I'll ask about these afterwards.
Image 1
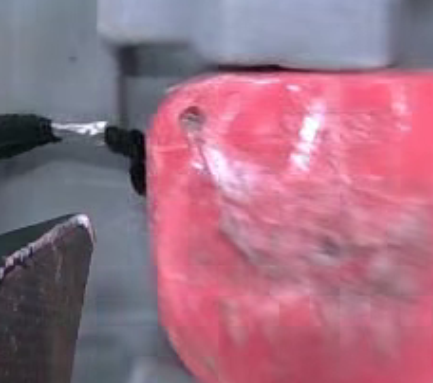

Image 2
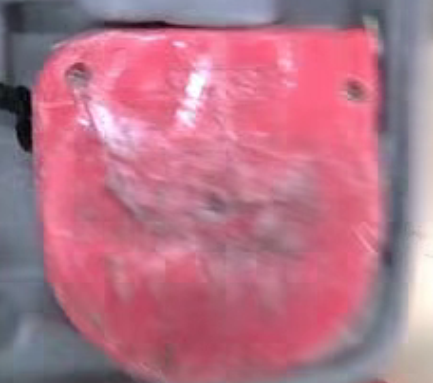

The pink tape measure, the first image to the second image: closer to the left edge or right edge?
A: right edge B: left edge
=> B
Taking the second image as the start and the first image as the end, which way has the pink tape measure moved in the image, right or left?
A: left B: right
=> B
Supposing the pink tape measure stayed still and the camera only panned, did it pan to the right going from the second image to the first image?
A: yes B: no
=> B
